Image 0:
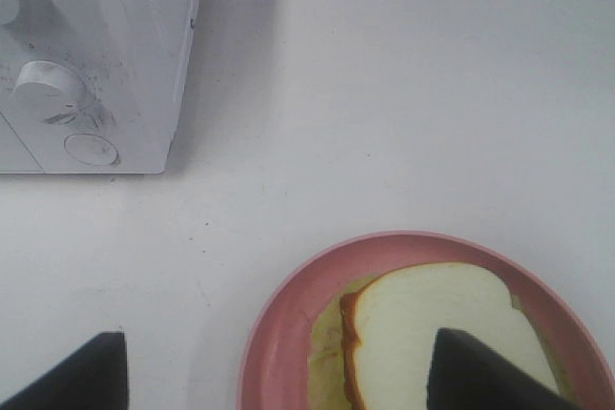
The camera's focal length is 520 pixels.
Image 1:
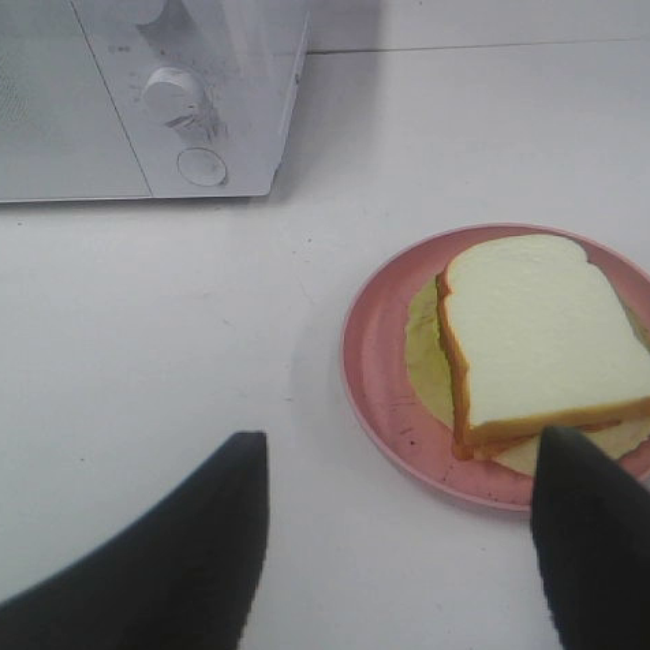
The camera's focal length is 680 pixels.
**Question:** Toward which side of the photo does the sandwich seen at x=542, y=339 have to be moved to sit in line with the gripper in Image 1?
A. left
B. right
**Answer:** A

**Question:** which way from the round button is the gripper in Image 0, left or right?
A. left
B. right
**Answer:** B

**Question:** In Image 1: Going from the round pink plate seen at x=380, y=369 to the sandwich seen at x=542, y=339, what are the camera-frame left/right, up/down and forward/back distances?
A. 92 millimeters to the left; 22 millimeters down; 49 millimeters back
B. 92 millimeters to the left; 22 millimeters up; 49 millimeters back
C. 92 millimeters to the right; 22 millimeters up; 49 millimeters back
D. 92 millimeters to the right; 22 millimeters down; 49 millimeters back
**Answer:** C

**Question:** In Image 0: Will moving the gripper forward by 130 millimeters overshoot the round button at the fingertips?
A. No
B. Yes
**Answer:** A

